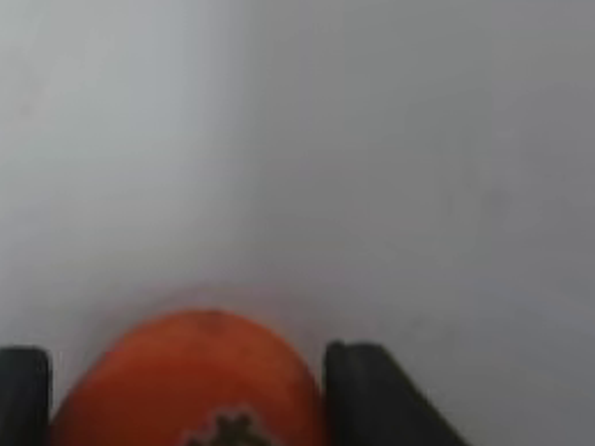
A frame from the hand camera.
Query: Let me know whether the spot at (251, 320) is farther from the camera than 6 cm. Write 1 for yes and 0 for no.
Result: 1
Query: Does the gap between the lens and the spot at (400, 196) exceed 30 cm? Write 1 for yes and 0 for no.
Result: 0
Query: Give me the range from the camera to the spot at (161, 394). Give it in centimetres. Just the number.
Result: 10.5
